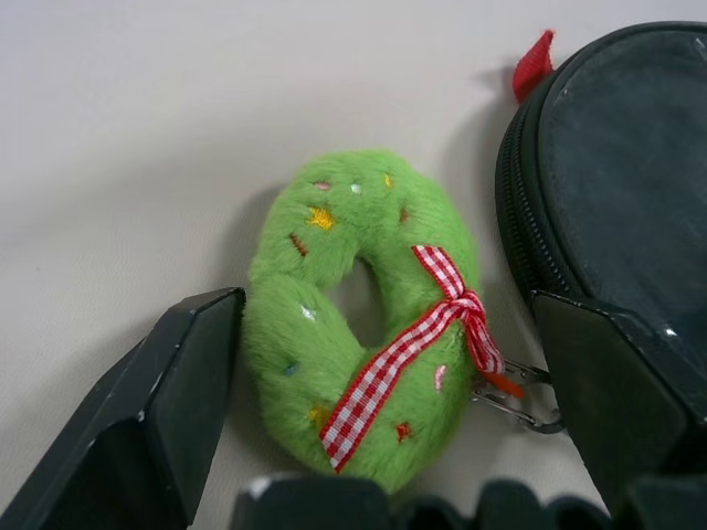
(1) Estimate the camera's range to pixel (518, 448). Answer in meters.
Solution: Close to 0.104 meters.
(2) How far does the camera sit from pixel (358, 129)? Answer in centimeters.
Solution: 13.2 centimeters from the camera.
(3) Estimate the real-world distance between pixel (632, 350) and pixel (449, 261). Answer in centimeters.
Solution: About 4.4 centimeters, straight-line.
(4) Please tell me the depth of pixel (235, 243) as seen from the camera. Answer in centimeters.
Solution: Approximately 11.1 centimeters.
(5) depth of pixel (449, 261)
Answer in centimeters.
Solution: Somewhere near 10.4 centimeters.
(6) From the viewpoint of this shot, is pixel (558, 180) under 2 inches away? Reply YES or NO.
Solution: NO.
